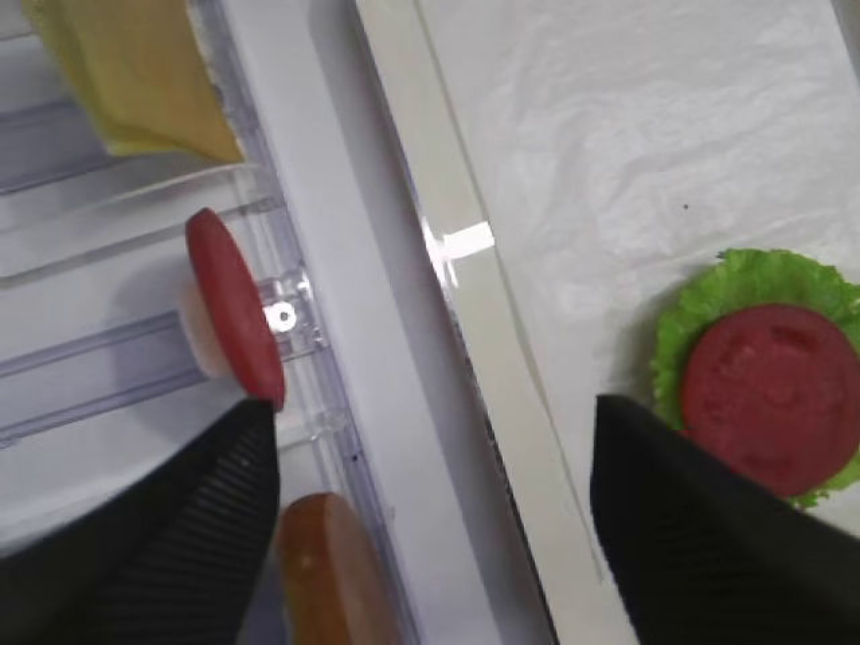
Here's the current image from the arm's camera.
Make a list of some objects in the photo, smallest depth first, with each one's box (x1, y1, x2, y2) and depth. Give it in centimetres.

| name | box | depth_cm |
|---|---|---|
| brown sausage | [275, 493, 400, 645] | 21.3 |
| red tomato slice | [185, 210, 286, 410] | 23.5 |
| yellow cheese slice | [23, 0, 243, 163] | 23.6 |
| red tomato slice | [681, 305, 860, 497] | 28.8 |
| green lettuce leaf | [652, 250, 860, 508] | 29.9 |
| clear plastic container | [0, 0, 417, 642] | 30.0 |
| white paper sheet | [423, 0, 860, 501] | 32.1 |

